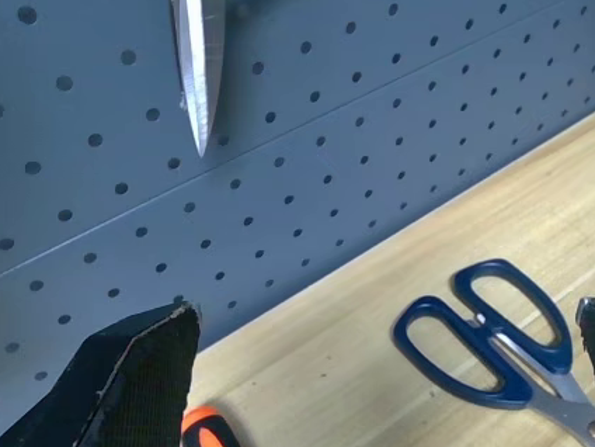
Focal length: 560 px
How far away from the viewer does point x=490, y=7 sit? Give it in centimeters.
Around 29.8 cm.
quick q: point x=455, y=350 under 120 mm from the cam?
no
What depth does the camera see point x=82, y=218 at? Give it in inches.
About 9.4 in from the camera.
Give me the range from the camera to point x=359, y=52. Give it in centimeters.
That's 26.9 cm.
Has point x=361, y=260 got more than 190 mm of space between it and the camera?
yes
